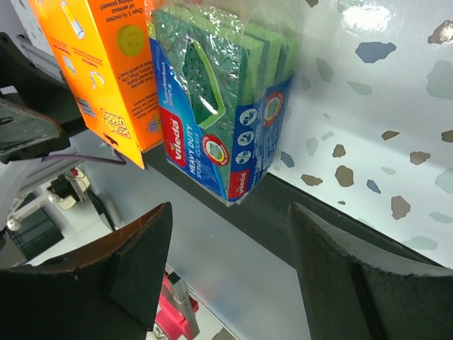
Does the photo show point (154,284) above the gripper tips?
No.
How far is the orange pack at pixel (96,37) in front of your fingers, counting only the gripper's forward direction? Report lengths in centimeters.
The gripper's remaining advance to be level with the orange pack at pixel (96,37) is 8.6 cm.
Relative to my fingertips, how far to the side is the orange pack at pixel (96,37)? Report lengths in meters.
Taken left-right from the claw, the orange pack at pixel (96,37) is located 0.079 m to the left.
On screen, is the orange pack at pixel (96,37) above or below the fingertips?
The orange pack at pixel (96,37) appears above the fingertips in the image.
